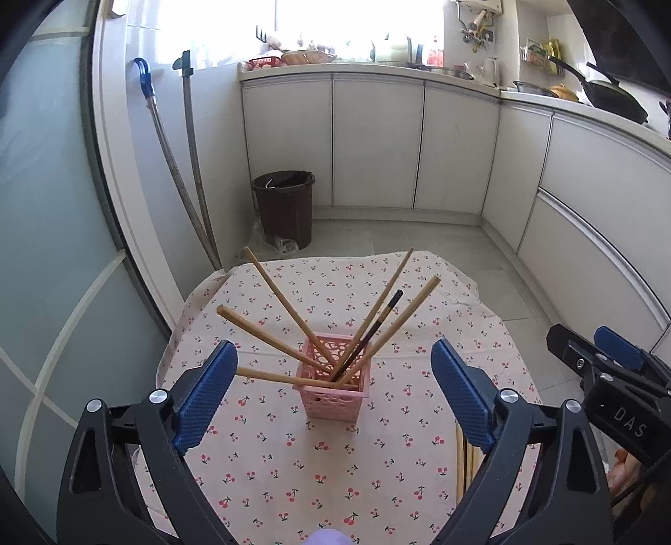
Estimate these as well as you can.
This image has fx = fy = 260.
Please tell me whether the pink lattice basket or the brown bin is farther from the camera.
The brown bin.
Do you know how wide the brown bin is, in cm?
About 22.2 centimetres.
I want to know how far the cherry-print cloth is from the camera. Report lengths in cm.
About 24.8 centimetres.
